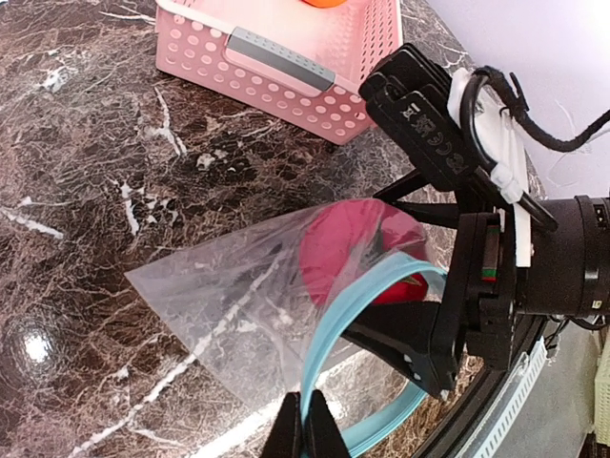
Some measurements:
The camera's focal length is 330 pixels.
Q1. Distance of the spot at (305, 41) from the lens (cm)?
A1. 33.0 cm

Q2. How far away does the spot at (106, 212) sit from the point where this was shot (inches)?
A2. 8.0 in

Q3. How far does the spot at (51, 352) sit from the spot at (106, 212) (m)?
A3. 0.105 m

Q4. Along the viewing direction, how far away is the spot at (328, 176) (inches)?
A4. 11.6 in

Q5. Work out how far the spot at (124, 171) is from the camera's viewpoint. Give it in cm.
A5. 21.6 cm

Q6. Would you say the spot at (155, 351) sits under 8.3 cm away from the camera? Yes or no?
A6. No

